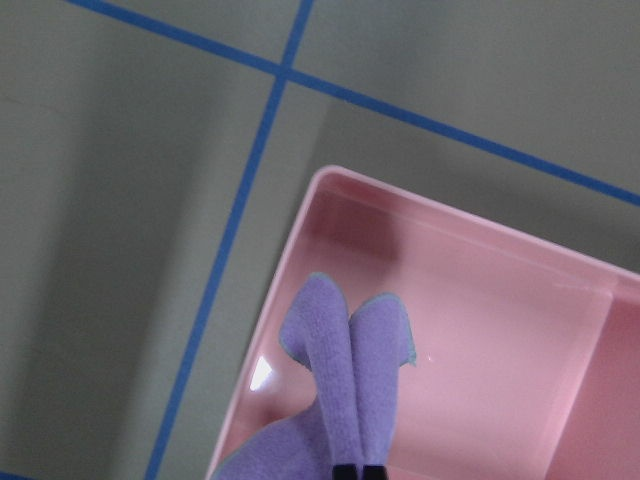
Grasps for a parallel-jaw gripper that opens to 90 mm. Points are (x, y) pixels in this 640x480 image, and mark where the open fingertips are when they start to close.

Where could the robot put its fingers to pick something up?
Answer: [[268, 225], [303, 270]]

